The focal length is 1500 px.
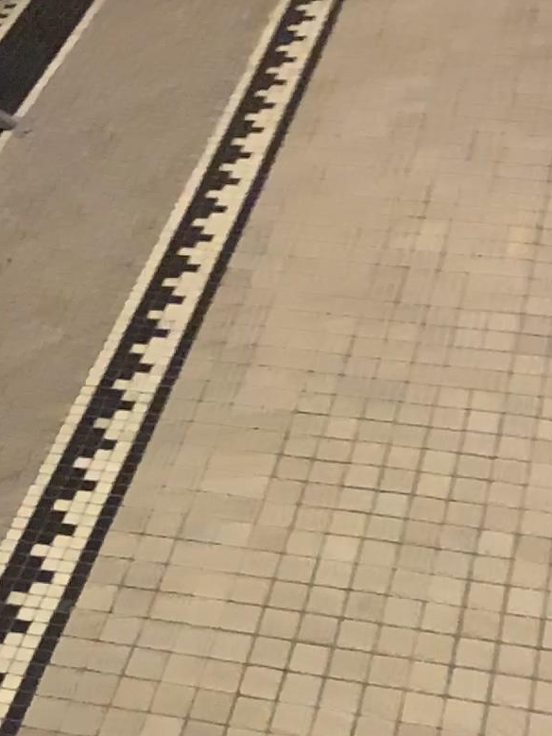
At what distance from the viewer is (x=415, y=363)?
2.00 meters

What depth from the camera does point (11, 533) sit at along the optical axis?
1768 millimetres

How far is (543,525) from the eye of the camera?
5.75 feet

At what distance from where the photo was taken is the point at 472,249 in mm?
2210

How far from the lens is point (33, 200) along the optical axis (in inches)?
92.8

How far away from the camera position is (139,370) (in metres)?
2.01

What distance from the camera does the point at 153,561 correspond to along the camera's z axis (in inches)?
67.9

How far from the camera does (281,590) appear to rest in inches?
66.2

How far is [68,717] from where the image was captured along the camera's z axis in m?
1.54

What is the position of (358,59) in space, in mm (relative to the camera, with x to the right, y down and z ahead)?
(144, -533, 2692)

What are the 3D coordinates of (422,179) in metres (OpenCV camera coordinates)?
(0.23, -0.29, 2.37)
